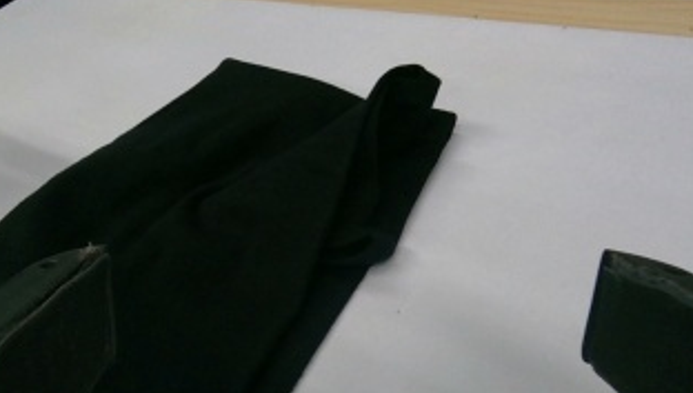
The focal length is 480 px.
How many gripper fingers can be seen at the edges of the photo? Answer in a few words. Two gripper fingers
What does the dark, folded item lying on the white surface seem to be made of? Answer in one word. Fabric
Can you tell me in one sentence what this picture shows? A dark, loosely folded piece of fabric lies on a white surface, with the two dark fingers of a gripper showing at the lower left and right.
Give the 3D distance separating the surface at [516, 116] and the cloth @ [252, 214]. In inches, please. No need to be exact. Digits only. 6
